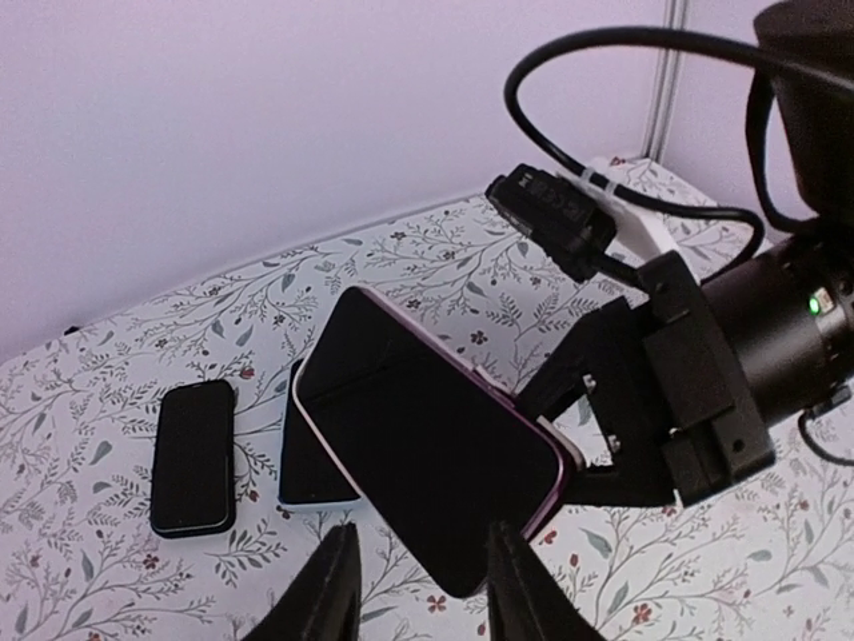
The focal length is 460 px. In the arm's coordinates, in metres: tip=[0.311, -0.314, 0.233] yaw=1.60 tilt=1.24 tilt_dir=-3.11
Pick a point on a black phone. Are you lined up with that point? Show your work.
Black phone: pixel (312, 484)
Where the gripper would land if lowered straight down: (428, 635)
Error right in the image ≈ -0.087 m
Error up in the image ≈ 0.112 m
Image right, in the arm's axes = (cos(yaw), sin(yaw)) = (cos(1.60), sin(1.60)) = (-0.029, 1.000)
Image up, in the arm's axes = (-sin(yaw), cos(yaw)) = (-1.000, -0.029)
Move = error right × image right + error up × image up = -0.087 × (-0.029, 1.000) + 0.112 × (-1.000, -0.029) = (-0.109, -0.090) m
New position = tip + move = (0.311, -0.314) + (-0.109, -0.090) = (0.202, -0.404) m
Distance to move = √((-0.109)² + (-0.090)²) = 0.141 m
Lined up (within 0.02 m)? 0.141 ≥ 0.02, so no
